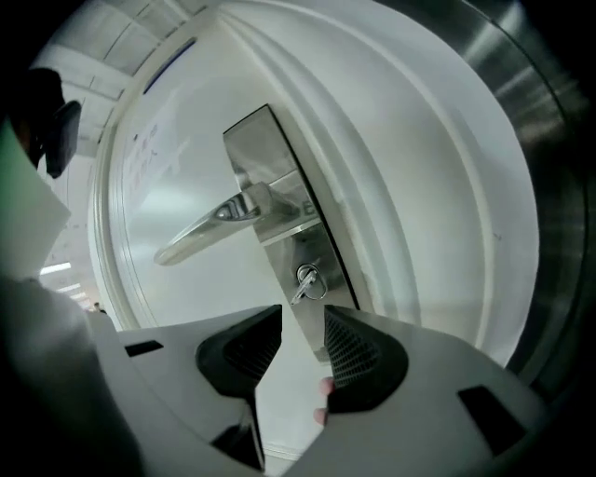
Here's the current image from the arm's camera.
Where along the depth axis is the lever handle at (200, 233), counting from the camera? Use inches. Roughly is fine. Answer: 3
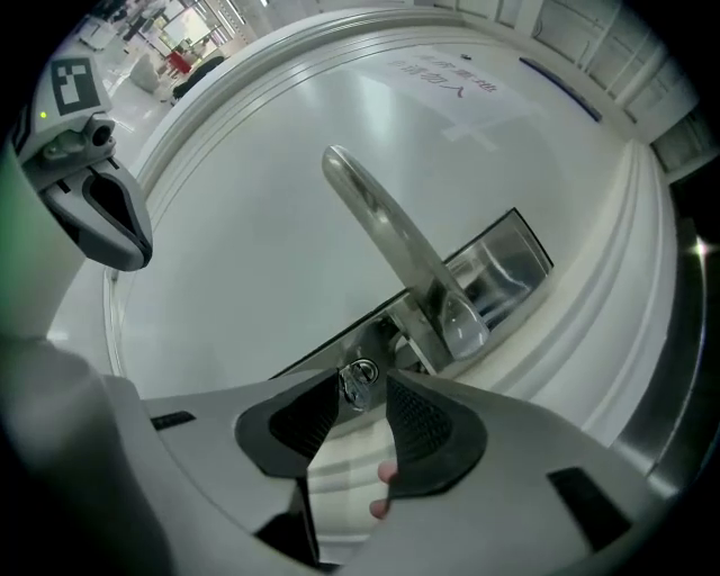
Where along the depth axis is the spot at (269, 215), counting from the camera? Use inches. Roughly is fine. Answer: 7
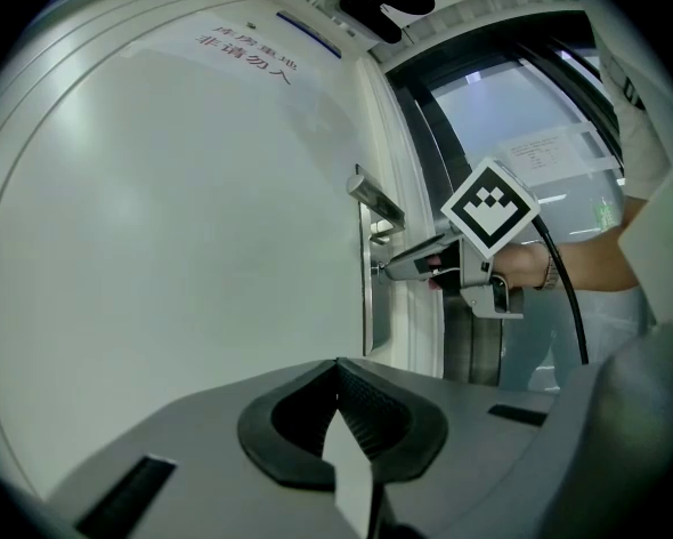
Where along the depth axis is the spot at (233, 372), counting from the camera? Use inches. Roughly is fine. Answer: 5
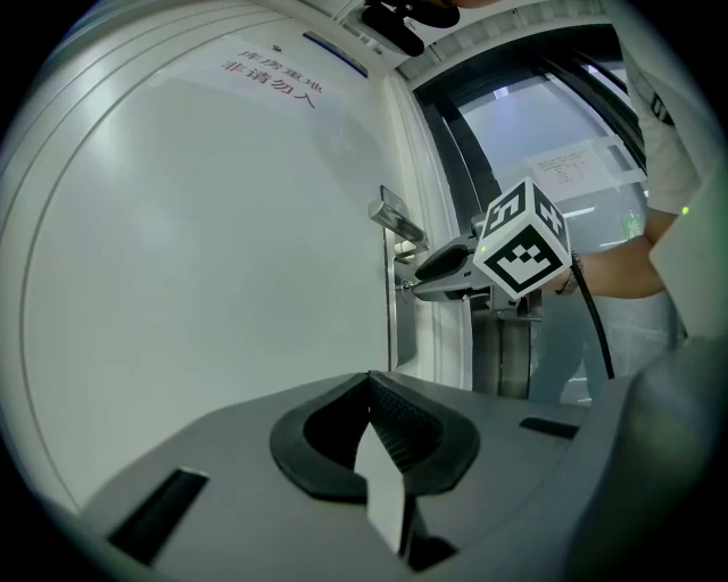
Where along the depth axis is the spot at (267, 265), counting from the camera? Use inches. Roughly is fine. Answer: 6
